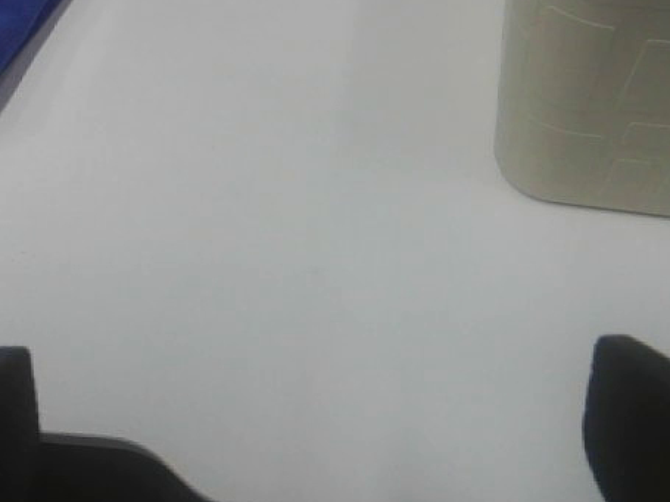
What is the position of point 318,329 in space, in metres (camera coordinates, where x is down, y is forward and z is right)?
(0.038, 0.358, -0.008)

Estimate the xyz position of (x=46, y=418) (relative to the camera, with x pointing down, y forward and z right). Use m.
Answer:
(0.077, 0.341, -0.132)

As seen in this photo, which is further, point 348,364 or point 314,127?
point 314,127

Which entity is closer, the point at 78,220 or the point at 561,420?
the point at 561,420

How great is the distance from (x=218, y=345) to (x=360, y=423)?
0.077 m

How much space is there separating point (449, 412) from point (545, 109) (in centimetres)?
13.9

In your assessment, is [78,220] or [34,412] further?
[78,220]

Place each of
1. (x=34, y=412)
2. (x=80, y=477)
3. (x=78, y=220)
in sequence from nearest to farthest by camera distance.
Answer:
(x=34, y=412)
(x=80, y=477)
(x=78, y=220)

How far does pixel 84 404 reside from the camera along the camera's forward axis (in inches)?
13.51

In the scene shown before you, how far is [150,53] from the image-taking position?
0.455m

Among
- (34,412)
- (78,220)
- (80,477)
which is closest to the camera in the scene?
(34,412)

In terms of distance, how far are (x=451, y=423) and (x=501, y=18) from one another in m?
0.262

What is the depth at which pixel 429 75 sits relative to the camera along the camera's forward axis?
43.9cm

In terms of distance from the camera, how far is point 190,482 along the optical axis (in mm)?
325

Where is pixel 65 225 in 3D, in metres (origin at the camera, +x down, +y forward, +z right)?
(-0.013, 0.392, -0.145)

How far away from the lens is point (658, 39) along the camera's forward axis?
26.0 centimetres

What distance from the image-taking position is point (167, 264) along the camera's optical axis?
0.379m

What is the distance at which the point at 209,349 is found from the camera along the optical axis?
13.96 inches

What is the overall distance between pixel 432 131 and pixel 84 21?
0.240m

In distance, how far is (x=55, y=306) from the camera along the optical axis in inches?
14.49

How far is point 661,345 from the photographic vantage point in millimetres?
350

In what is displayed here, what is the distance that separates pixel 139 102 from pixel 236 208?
10.1 cm

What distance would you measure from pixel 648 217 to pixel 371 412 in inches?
6.84
